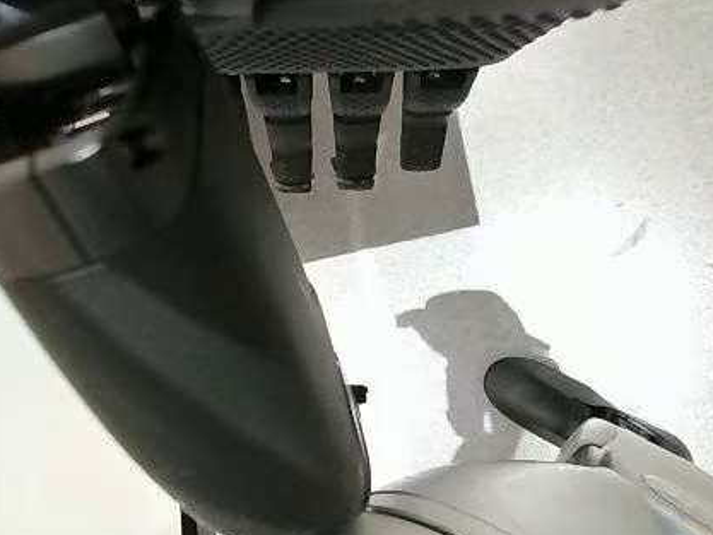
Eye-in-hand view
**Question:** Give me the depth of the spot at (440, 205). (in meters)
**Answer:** 0.705 meters

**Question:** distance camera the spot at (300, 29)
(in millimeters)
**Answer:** 65 millimeters

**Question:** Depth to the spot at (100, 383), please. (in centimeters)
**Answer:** 5.9 centimeters

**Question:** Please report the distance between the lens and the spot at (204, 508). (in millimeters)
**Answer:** 78 millimeters

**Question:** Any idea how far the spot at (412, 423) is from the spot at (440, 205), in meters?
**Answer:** 0.288 meters

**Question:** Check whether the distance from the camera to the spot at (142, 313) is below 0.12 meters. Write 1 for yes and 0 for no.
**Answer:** 1

